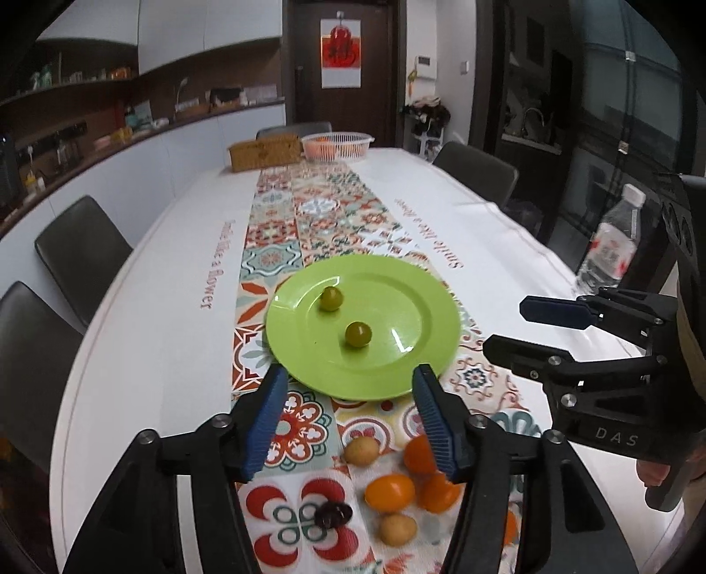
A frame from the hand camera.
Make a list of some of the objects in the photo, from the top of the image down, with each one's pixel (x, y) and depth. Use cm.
dark gray chair: [302, 130], 104.3 cm
white plastic basket: [327, 147], 82.3 cm
brown wicker basket: [286, 149], 81.7 cm
dark gray chair: [494, 180], 60.3 cm
green round fruit: [331, 298], 31.3 cm
green plate: [413, 320], 31.0 cm
green round fruit: [358, 334], 27.0 cm
small brown potato: [363, 451], 18.7 cm
orange tomato: [418, 458], 17.3 cm
orange tomato: [391, 493], 15.7 cm
orange tomato: [437, 495], 15.4 cm
dark purple fruit: [331, 515], 14.8 cm

